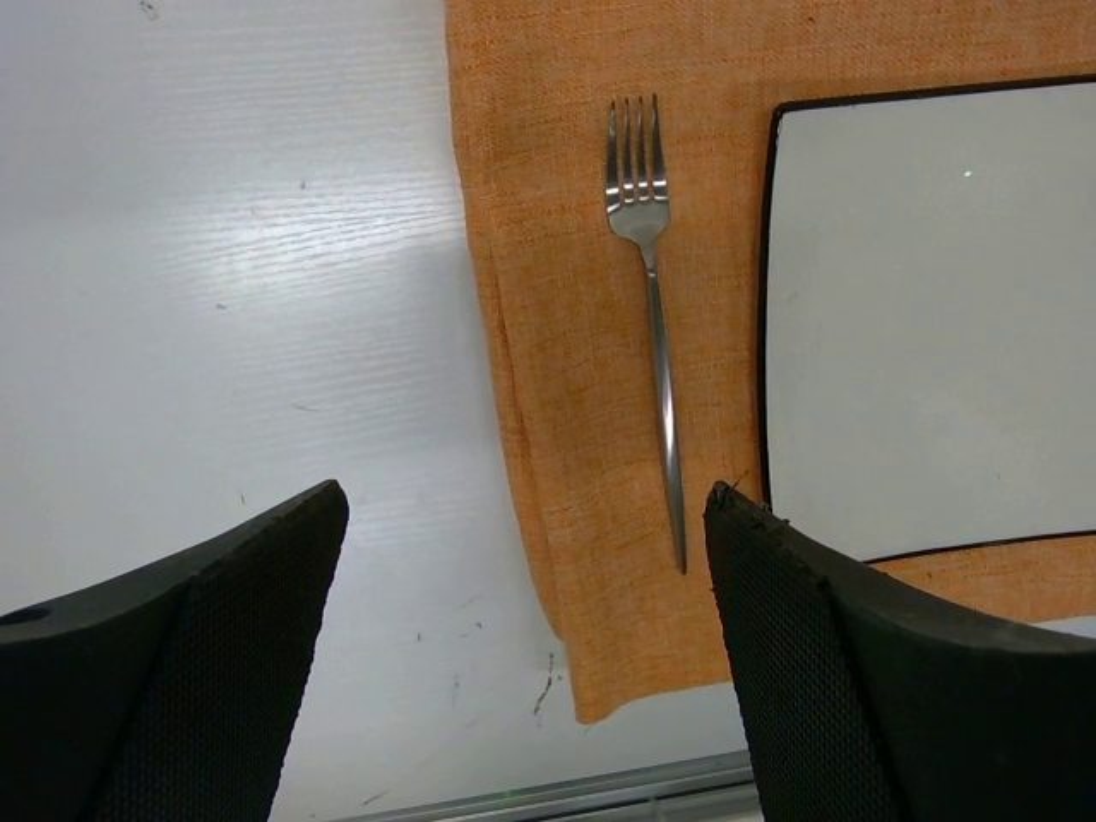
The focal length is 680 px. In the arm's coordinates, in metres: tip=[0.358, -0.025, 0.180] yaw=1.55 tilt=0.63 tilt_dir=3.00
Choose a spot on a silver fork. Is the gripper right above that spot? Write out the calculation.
Silver fork: at (637, 192)
Where the gripper would land: (504, 368)
Offset right in the image ~ 0.056 m
Offset up in the image ~ 0.074 m
Image right, in the arm's axes = (cos(yaw), sin(yaw)) = (cos(1.55), sin(1.55)) = (0.021, 1.000)
Image up, in the arm's axes = (-sin(yaw), cos(yaw)) = (-1.000, 0.021)
Move = offset right * image right + offset up * image up = 0.056 * (0.021, 1.000) + 0.074 * (-1.000, 0.021) = (-0.073, 0.058) m
New position = tip + move = (0.358, -0.025) + (-0.073, 0.058) = (0.285, 0.033) m
Distance to move = sqrt((-0.073)**2 + 0.058**2) = 0.093 m
Lined up (within 0.02 m)? 0.093 >= 0.02, so no
